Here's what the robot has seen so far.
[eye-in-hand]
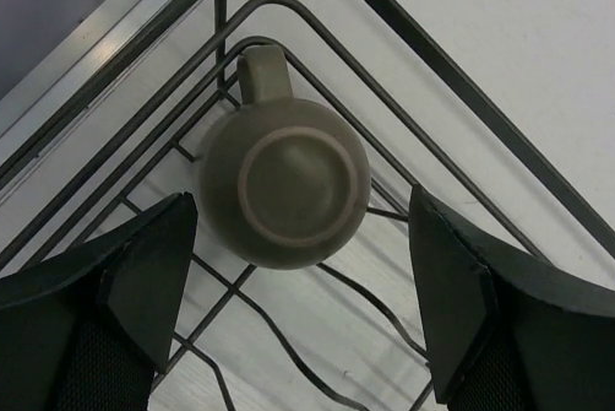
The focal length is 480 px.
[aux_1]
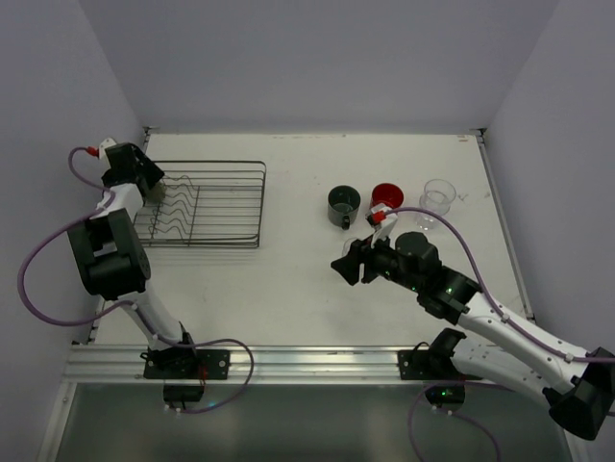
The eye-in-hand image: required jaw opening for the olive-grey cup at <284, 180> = 5.7 cm.
